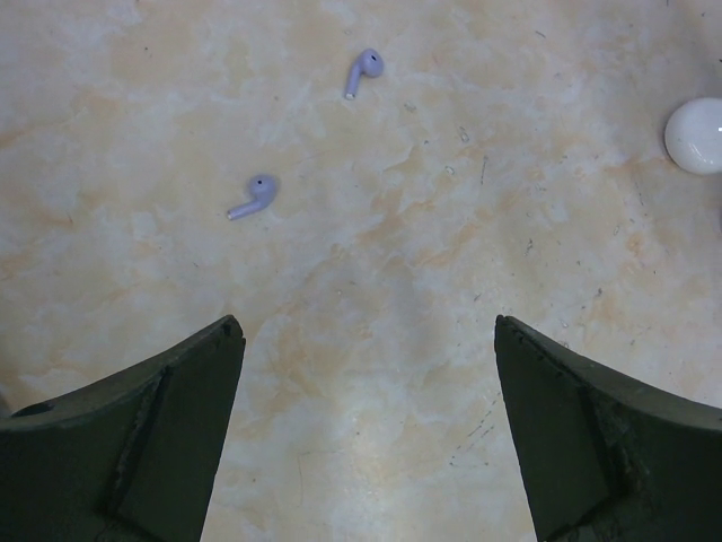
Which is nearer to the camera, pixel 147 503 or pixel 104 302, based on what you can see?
pixel 147 503

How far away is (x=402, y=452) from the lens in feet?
0.835

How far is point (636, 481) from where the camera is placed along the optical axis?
0.226ft

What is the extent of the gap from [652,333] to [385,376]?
17.4 centimetres

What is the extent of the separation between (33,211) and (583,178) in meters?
0.332

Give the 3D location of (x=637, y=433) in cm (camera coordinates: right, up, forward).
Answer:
(4.3, -2.5, 6.8)

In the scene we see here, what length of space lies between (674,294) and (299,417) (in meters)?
0.249

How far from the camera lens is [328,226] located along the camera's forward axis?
0.263 metres

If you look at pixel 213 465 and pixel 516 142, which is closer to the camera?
pixel 213 465

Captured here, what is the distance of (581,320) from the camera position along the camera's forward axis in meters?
0.274

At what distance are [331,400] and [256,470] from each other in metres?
0.056

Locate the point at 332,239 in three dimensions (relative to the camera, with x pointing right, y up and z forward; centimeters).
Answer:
(-2.1, 1.9, 26.3)

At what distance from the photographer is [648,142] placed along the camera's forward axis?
29.2 cm

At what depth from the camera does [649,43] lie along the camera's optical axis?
0.982 feet

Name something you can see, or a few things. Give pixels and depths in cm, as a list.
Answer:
- white case (696,134): 27.4 cm

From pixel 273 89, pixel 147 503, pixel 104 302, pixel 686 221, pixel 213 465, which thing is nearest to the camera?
pixel 147 503

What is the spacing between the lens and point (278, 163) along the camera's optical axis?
10.38 inches

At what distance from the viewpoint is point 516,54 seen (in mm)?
288
